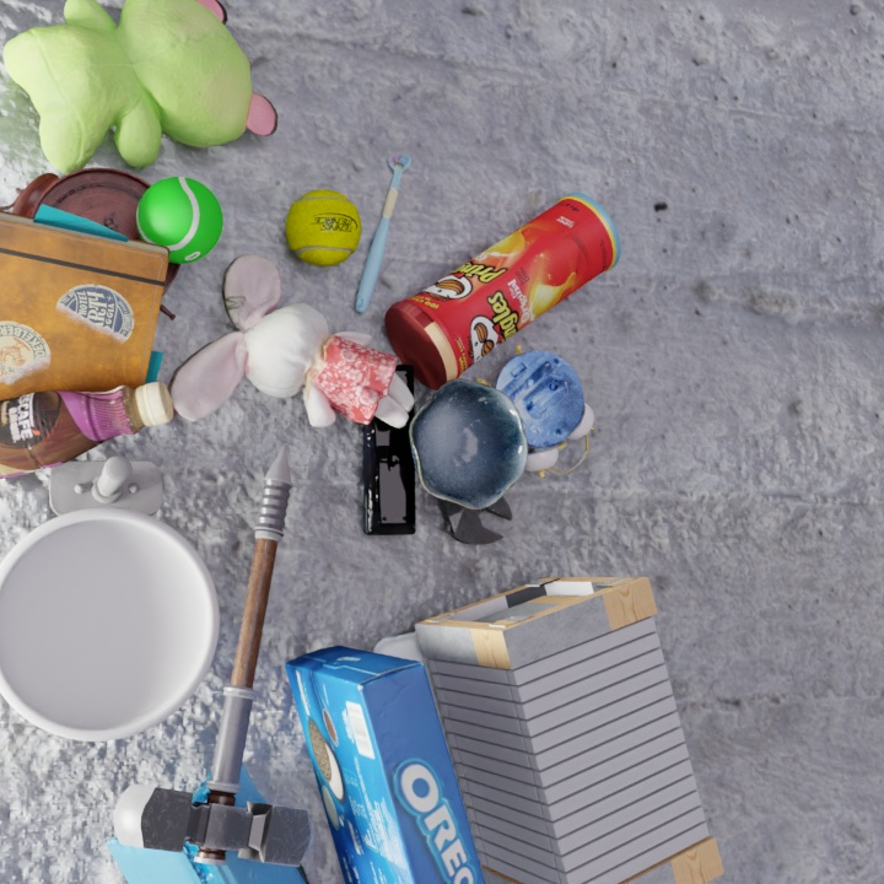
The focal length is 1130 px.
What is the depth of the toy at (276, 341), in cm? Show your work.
Opposite edges: (169, 390), (411, 392)
Real size across the line of sight ≈ 20.2 cm
Apparent size = sqrt((411 - 169)^2 + (392 - 390)^2) = 242 px
Distance = focal length * real size / apparent size = 1130 * 20.2 / 242 = 94.3 cm
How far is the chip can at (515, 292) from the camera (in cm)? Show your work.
Opposite edges: (398, 357), (612, 222)
Real size across the line of sight ≈ 22.7 cm
Apparent size = sqrt((612 - 398)^2 + (357 - 222)^2) = 253 px
Distance = focal length * real size / apparent size = 1130 * 22.7 / 253 = 101.4 cm
